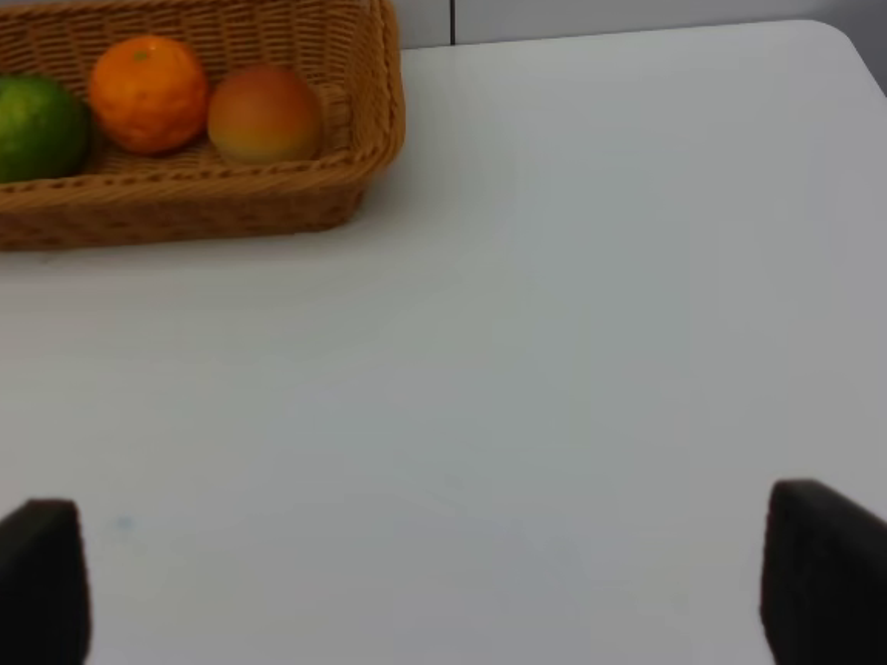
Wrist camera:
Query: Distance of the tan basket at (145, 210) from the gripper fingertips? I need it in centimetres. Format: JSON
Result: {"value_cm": 42.5}
